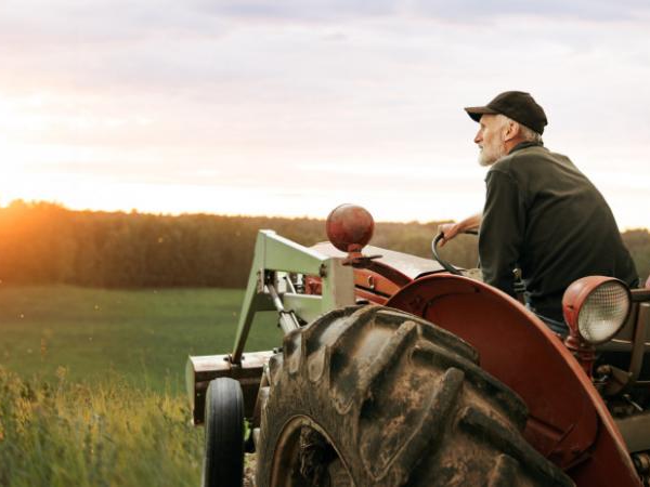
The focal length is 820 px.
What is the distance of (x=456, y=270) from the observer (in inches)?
141

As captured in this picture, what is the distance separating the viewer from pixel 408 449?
1.84 metres

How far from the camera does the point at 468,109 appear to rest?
3.83 metres

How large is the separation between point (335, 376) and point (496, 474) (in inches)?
19.3

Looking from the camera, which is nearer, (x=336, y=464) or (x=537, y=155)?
(x=336, y=464)

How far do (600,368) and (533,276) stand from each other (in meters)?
0.58

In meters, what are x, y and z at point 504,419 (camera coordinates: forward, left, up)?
(1.94, -0.43, -0.42)

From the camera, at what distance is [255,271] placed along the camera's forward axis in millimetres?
4532

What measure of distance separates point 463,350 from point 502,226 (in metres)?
1.01

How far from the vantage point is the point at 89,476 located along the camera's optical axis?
5222mm

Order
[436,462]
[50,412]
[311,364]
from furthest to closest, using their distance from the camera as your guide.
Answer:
[50,412]
[311,364]
[436,462]

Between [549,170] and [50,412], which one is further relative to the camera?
[50,412]

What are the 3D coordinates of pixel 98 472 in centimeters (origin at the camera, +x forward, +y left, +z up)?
(526, 144, -146)

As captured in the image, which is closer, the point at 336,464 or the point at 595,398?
the point at 595,398

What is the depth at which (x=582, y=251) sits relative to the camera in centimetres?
290

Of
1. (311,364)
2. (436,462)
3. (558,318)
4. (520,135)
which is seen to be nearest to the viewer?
(436,462)

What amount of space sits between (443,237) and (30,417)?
11.6 feet

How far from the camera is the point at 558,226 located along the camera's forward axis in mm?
2965

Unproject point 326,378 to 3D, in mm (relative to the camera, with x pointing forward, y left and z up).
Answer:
(2122, -4, -349)

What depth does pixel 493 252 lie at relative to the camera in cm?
295

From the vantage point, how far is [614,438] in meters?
1.99

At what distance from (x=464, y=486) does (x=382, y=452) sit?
0.20 metres

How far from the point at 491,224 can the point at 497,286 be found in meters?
0.23
